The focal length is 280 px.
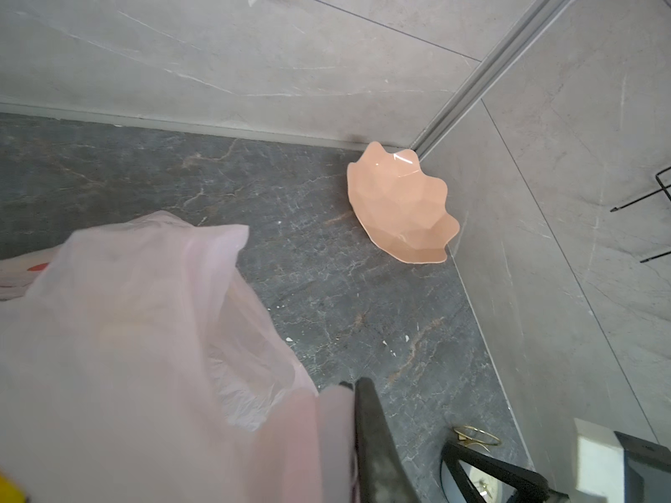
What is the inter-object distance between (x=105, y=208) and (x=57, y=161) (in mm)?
84

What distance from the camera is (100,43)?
379 millimetres

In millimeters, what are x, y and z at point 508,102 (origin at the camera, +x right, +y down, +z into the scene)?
(349, -280, 530)

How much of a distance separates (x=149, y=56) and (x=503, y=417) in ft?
2.65

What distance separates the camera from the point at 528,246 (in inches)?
20.78

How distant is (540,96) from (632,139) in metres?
0.16

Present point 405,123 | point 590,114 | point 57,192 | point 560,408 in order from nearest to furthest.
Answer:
point 57,192, point 590,114, point 560,408, point 405,123

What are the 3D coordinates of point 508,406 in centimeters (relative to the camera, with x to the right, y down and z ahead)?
(35.6, 29.6, 56.2)

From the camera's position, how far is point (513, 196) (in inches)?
21.36

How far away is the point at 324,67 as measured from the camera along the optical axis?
18.72 inches

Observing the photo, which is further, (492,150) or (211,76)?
(492,150)

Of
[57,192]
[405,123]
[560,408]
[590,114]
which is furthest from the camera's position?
[405,123]

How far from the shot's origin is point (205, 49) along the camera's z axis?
41.0cm

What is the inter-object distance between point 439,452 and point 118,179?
0.61 meters

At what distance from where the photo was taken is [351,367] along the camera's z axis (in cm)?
44.4

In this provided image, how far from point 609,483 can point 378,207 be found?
495 millimetres

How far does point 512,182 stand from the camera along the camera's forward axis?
1.776ft

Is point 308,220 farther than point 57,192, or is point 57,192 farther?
point 308,220

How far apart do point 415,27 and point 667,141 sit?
0.40 metres

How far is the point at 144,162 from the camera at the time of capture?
0.44m

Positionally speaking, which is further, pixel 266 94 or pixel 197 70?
pixel 266 94

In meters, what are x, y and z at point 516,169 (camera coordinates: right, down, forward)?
(0.363, -0.153, 0.531)

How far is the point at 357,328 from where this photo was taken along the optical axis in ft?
1.56
